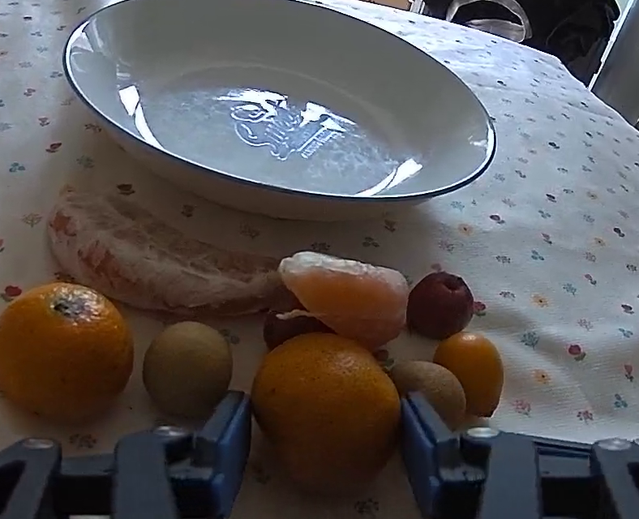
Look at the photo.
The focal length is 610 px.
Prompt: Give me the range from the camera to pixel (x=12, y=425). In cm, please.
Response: 15 cm.

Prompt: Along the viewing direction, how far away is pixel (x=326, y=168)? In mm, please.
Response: 275 mm.

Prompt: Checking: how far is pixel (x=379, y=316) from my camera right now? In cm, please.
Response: 17 cm.

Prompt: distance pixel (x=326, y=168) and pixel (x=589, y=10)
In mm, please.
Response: 1087 mm.

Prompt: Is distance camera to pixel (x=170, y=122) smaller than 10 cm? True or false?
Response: False.

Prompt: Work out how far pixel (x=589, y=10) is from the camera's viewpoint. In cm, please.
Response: 108 cm.

